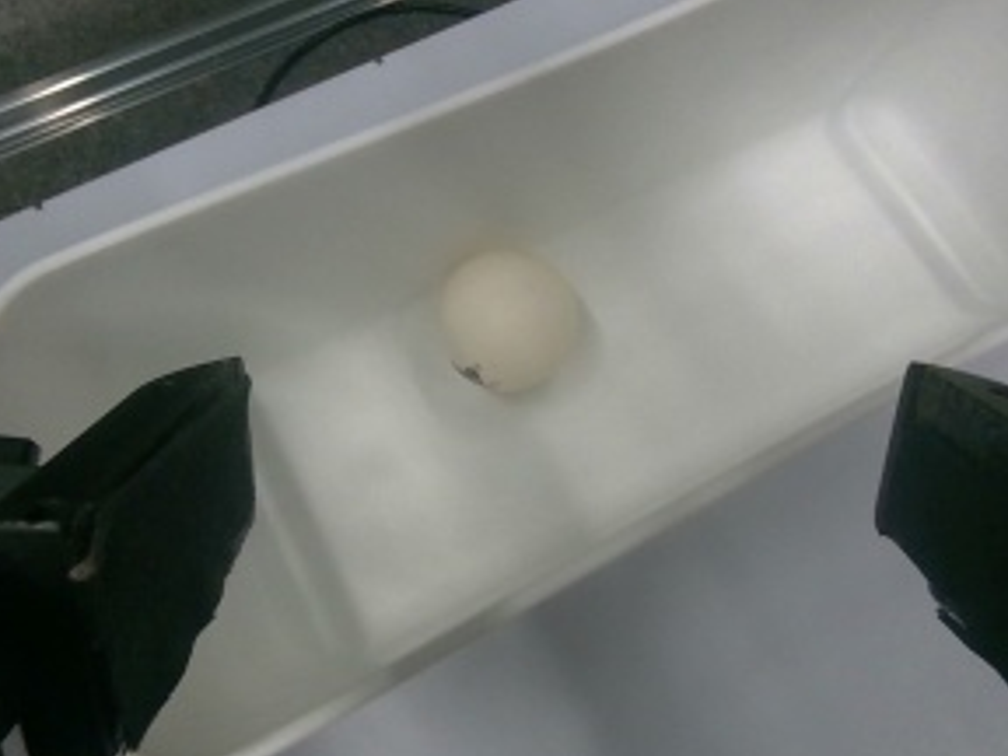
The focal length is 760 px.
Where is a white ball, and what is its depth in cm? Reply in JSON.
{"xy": [509, 302], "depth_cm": 23.7}
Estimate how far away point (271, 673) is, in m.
0.196
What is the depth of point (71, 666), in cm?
6.2
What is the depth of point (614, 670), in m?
0.214
